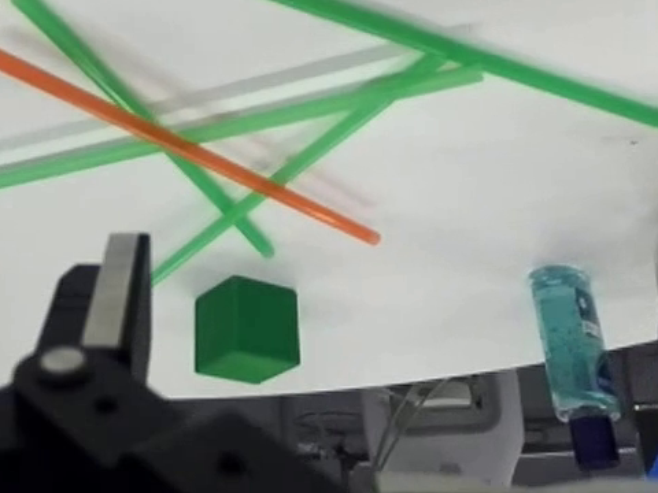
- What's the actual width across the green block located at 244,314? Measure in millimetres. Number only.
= 64
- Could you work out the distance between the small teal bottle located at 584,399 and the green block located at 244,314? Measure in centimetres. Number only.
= 20.0
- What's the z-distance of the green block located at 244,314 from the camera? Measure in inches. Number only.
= 22.5
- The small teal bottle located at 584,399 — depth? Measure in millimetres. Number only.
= 536
